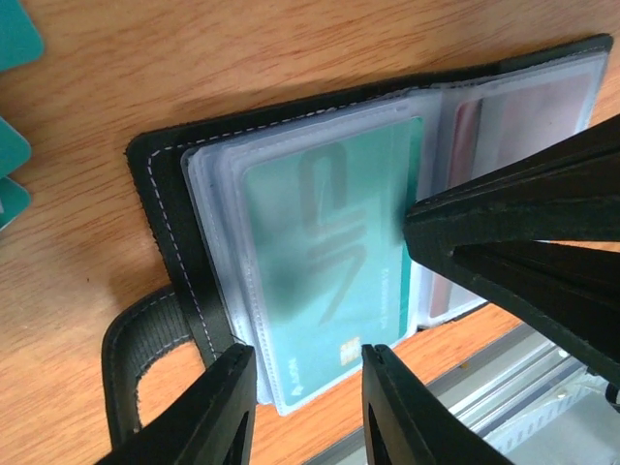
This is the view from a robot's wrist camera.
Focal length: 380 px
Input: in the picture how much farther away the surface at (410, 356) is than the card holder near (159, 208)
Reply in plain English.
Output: From the camera, the surface at (410, 356) is more distant than the card holder near (159, 208) by 9.0 cm.
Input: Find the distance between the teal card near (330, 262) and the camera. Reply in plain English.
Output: The teal card near (330, 262) appears at a camera distance of 10.6 cm.
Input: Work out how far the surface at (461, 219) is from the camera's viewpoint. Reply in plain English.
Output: The distance from the camera to the surface at (461, 219) is 9.3 cm.
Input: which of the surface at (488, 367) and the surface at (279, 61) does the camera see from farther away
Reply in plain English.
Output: Of the two, the surface at (488, 367) and the surface at (279, 61), the farther is the surface at (488, 367).
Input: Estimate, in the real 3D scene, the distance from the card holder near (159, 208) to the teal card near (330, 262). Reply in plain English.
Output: The card holder near (159, 208) and the teal card near (330, 262) sit about 4.7 cm from each other.
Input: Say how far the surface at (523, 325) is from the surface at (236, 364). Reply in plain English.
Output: A string stretched from the surface at (523, 325) to the surface at (236, 364) would measure 23.5 cm.
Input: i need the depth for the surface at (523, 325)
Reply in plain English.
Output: From the viewpoint of this photo, the surface at (523, 325) is 25.0 cm away.
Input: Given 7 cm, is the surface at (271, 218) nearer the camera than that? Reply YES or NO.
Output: NO
